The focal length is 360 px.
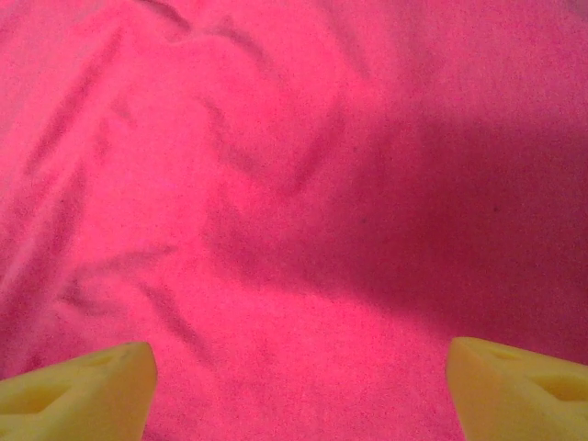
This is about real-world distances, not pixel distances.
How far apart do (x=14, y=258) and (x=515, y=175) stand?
30.5cm

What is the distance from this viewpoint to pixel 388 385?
0.505 ft

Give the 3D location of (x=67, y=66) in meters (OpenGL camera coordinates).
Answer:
(-0.172, 0.115, -0.266)

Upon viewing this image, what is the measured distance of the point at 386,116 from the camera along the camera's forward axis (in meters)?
0.18

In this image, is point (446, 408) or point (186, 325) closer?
point (446, 408)

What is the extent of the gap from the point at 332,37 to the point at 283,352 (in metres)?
0.17

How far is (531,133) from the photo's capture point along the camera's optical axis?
0.16 metres

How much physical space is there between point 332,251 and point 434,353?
6.3 centimetres

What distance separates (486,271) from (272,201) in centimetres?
10.5

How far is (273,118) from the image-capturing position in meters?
0.20

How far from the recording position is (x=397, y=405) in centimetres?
15.1

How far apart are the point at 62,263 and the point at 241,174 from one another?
13.5 centimetres

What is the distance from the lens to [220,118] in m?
0.21

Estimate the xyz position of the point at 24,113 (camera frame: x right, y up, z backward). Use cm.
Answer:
(-20.8, 8.2, -27.1)

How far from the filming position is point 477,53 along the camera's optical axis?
171mm

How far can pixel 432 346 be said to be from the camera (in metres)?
0.15

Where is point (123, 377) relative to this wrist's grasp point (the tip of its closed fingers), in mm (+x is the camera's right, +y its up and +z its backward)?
(-39, 1, 15)

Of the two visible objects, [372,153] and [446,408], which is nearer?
[446,408]

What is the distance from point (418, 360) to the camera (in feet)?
0.50

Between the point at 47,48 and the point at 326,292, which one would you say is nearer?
the point at 326,292

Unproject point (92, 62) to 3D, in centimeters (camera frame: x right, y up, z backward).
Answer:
(-14.9, 11.5, -25.8)

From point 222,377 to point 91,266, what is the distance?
0.11m

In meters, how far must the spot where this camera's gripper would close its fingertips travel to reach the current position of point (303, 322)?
0.08

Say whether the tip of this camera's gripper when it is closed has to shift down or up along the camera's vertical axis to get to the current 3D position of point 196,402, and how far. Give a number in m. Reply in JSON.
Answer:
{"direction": "down", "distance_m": 0.056}

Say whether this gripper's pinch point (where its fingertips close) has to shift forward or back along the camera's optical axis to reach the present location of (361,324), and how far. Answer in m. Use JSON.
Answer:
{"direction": "forward", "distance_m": 0.069}

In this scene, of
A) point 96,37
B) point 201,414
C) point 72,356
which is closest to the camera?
point 201,414

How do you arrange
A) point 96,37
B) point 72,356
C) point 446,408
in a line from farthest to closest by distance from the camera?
point 96,37
point 72,356
point 446,408
